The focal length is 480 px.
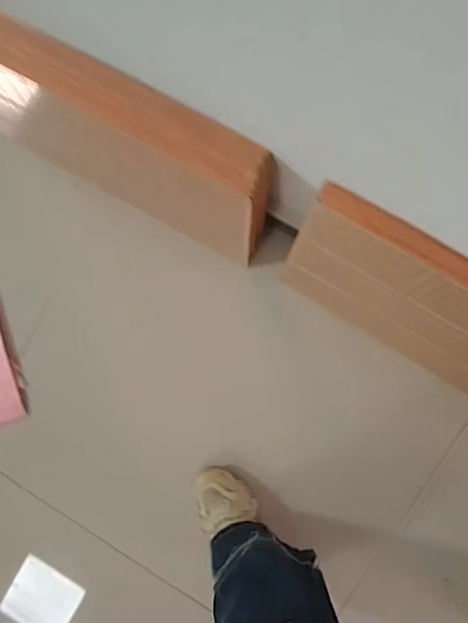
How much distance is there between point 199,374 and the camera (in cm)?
72.0

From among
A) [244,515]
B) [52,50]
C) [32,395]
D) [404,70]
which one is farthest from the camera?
[32,395]

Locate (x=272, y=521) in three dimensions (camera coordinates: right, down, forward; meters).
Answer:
(0.071, 0.396, 0.884)

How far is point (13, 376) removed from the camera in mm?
908

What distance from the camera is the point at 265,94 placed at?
72.9 cm

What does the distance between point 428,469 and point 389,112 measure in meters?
0.63

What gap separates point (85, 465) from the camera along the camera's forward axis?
3.094 ft

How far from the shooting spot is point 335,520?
0.90 metres

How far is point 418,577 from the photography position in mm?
870

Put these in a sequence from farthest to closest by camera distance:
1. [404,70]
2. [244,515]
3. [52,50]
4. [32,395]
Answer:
1. [32,395]
2. [244,515]
3. [404,70]
4. [52,50]

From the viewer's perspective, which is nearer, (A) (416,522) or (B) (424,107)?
(B) (424,107)

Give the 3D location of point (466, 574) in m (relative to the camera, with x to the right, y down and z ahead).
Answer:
(0.419, 0.475, 0.852)

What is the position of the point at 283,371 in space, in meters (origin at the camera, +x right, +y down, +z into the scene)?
(0.094, 0.119, 0.924)

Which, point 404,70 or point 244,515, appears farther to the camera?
point 244,515

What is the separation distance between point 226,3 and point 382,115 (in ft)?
0.88

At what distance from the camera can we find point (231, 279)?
87.6 cm

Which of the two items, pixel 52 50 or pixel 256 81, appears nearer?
pixel 52 50

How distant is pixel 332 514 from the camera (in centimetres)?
90.5

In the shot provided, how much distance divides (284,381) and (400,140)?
1.491 feet

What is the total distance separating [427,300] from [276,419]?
0.39 m

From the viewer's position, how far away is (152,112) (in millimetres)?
593

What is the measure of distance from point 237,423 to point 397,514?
13.75 inches

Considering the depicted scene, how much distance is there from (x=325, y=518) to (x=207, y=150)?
2.301 feet
